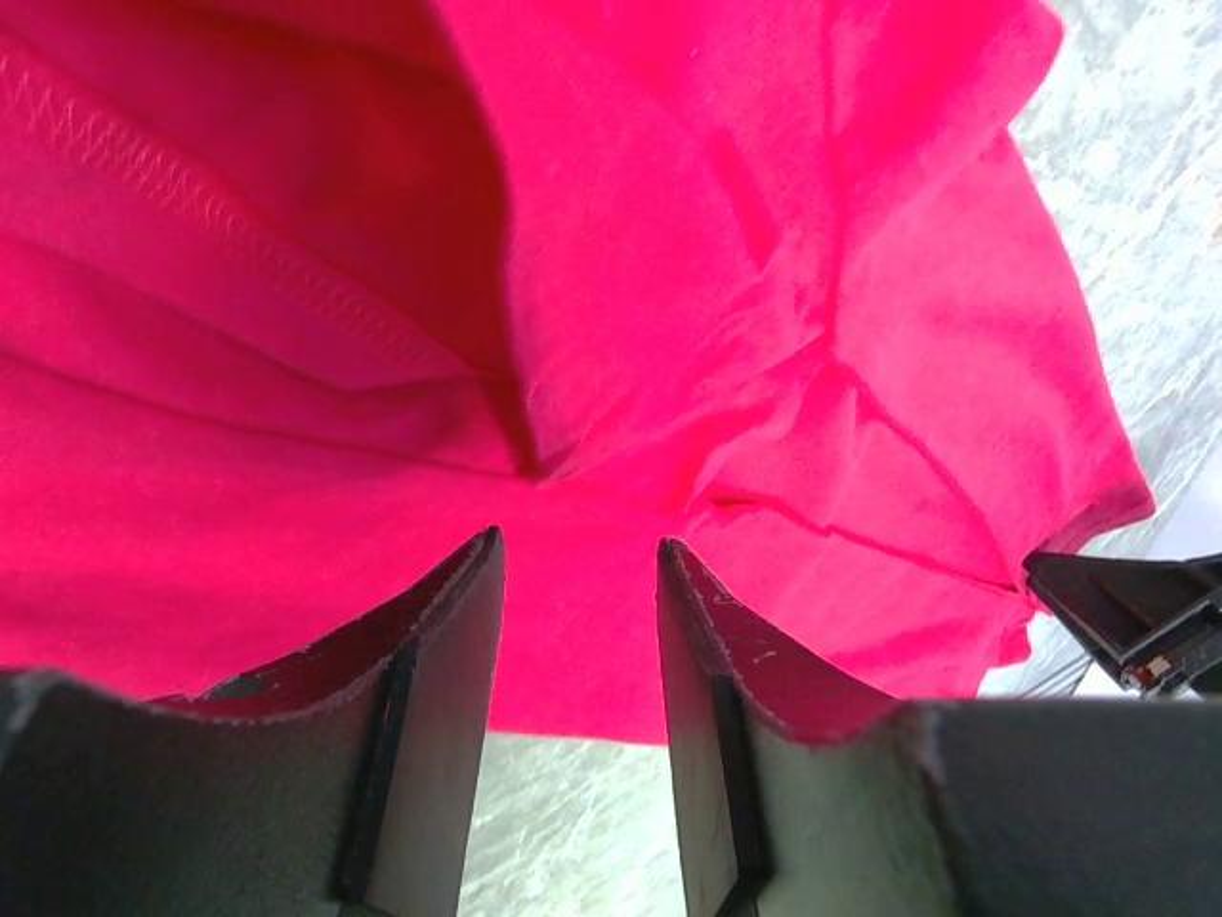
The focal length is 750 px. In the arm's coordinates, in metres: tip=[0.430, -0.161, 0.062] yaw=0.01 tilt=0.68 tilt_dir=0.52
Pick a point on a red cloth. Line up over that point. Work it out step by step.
Red cloth: at (371, 281)
Going straight down, the gripper lands at: (482, 458)
Error right in the image ≈ -0.023 m
Error up in the image ≈ 0.051 m
Image right, in the arm's axes = (cos(yaw), sin(yaw)) = (cos(0.01), sin(0.01)) = (1.000, 0.010)
Image up, in the arm's axes = (-sin(yaw), cos(yaw)) = (-0.010, 1.000)
Move = error right × image right + error up × image up = -0.023 × (1.000, 0.010) + 0.051 × (-0.010, 1.000) = (-0.024, 0.051) m
New position = tip + move = (0.430, -0.161) + (-0.024, 0.051) = (0.406, -0.110) m
Distance to move = √((-0.024)² + 0.051²) = 0.056 m
Lined up before moving (within 0.02 m)? 0.056 ≥ 0.02, so no
